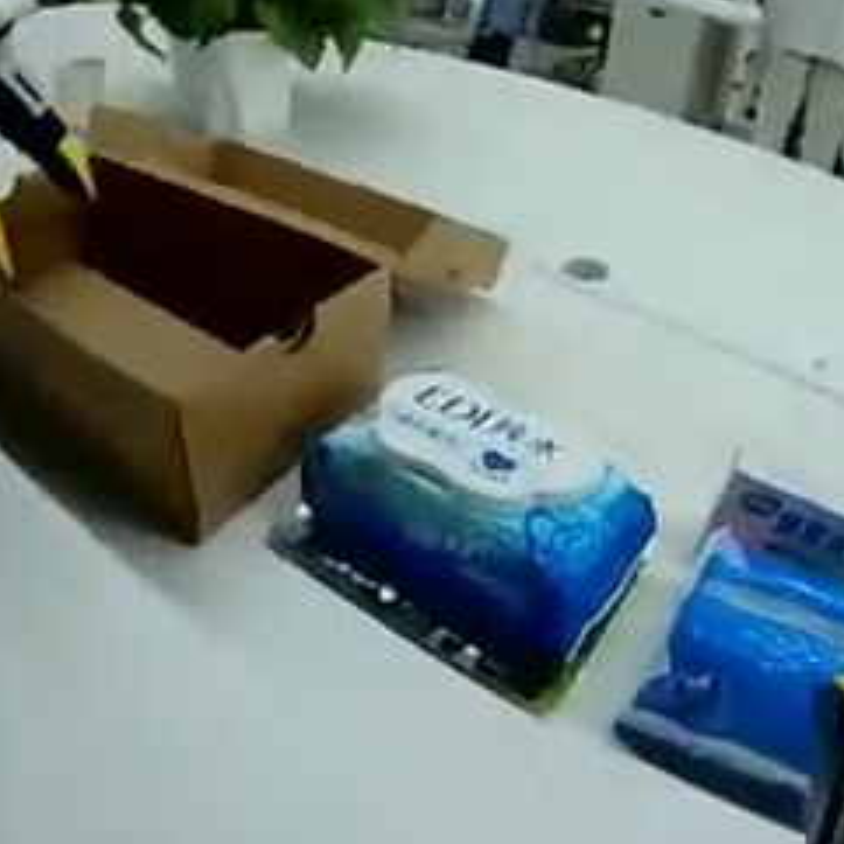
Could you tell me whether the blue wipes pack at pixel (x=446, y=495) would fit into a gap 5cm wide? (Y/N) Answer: N.
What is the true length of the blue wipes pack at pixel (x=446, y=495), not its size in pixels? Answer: 14.0cm.
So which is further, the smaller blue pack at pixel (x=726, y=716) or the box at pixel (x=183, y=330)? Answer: The box.
